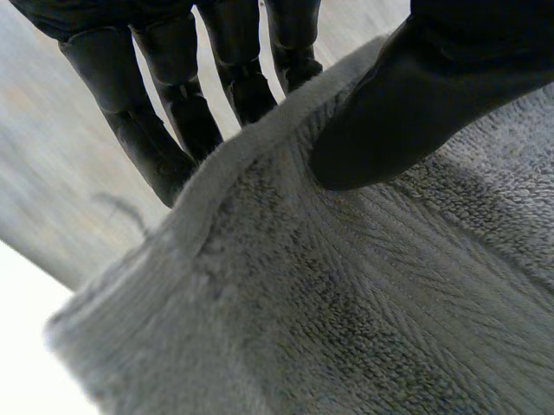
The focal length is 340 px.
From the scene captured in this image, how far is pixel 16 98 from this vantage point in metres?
0.471

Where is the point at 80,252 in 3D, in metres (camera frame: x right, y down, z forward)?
(-0.315, 0.066, 0.537)

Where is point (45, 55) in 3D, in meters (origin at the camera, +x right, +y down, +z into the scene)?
(-0.323, -0.216, 0.468)

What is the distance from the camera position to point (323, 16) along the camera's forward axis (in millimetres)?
551

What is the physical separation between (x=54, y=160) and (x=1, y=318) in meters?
0.226

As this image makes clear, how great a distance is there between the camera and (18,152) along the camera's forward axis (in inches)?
19.13

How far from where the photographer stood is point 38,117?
483 millimetres

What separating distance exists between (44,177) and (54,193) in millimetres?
26

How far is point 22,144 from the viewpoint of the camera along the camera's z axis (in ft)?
1.591

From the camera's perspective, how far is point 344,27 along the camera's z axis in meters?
0.565

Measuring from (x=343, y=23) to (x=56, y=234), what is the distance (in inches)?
22.55

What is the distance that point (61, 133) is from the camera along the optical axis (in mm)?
494

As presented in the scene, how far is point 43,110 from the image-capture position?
0.482 m

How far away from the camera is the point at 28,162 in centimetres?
49.1

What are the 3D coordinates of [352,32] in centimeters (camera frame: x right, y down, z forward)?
(12.7, -30.1, 57.0)
